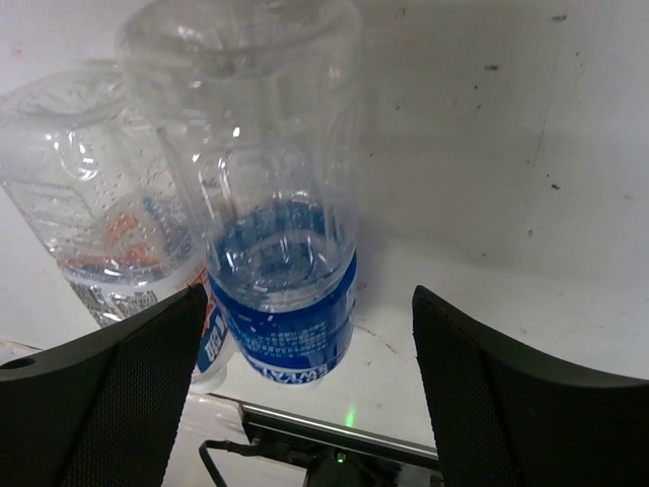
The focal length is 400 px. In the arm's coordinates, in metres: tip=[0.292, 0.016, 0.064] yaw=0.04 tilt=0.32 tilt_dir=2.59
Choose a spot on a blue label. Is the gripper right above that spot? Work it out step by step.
Blue label: at (291, 347)
Going straight down, the gripper lands at: (313, 280)
Gap right in the picture ≈ -0.006 m
Gap up in the picture ≈ -0.029 m
Picture right, in the arm's axes = (cos(yaw), sin(yaw)) = (cos(0.04), sin(0.04)) = (0.999, 0.040)
Picture up, in the arm's axes = (-sin(yaw), cos(yaw)) = (-0.040, 0.999)
Move = gap right × picture right + gap up × picture up = -0.006 × (0.999, 0.040) + (-0.029) × (-0.040, 0.999) = (-0.005, -0.029) m
Target = tip + move = (0.292, 0.016) + (-0.005, -0.029) = (0.287, -0.013) m
Length of the move = √((-0.005)² + (-0.029)²) = 0.029 m
Lined up (within 0.02 m)? 0.029 ≥ 0.02, so no
